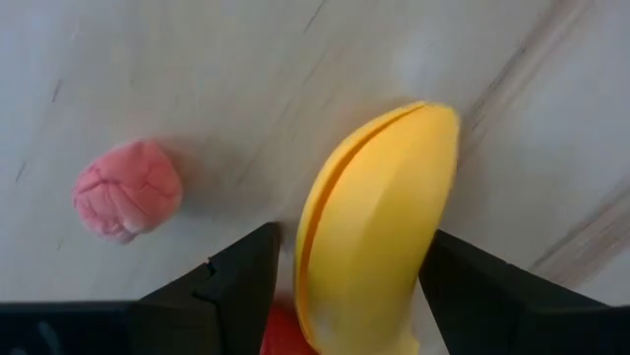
Q1. Which sideways nudge to the pink berry is the risky one with the yellow banana nearby, left or right from the camera's view?
A1. right

Q2. If someone behind the camera can't find the pink berry, should I say check to the left or right of the yellow banana?
A2. left

